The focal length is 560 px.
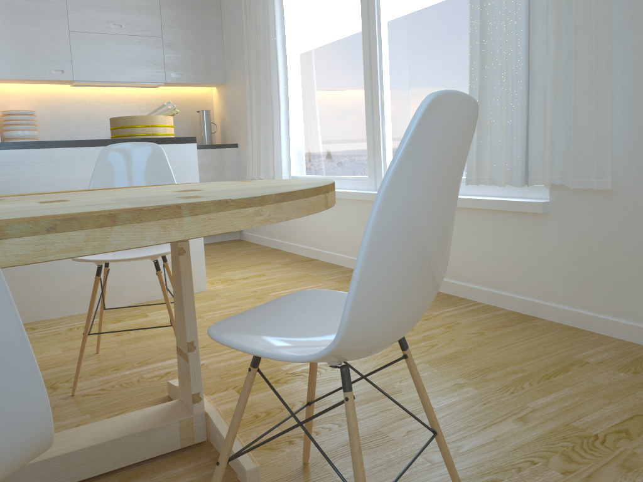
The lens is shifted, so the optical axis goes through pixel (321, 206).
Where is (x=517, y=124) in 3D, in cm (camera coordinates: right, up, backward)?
(86, 36, -244)

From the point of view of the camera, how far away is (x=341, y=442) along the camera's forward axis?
5.11 ft

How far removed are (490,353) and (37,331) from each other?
216cm

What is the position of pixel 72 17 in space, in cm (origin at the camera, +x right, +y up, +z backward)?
(-214, 162, -478)

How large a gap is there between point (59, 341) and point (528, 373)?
2053 millimetres

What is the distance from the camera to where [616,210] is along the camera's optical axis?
2.22 metres

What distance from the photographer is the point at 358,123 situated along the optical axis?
12.6ft

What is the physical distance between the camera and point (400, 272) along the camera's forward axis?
912 mm

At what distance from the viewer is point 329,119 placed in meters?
4.14

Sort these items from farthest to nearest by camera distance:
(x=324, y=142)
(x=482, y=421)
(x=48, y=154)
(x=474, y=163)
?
(x=324, y=142), (x=48, y=154), (x=474, y=163), (x=482, y=421)

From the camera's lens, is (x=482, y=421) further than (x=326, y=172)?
No

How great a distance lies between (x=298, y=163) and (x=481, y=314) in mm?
2330

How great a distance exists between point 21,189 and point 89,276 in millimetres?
582

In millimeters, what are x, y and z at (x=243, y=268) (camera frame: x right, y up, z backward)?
(-575, -459, -4086)

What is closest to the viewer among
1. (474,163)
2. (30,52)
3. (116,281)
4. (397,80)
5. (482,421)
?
(482,421)

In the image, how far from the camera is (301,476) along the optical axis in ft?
4.61

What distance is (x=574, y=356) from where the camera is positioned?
82.2 inches

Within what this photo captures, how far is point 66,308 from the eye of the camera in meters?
3.03

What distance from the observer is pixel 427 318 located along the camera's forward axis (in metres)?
2.65

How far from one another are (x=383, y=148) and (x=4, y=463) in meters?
3.16

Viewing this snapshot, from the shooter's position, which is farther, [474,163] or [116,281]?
[116,281]

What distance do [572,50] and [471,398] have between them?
1431 mm

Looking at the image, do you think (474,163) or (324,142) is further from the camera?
(324,142)
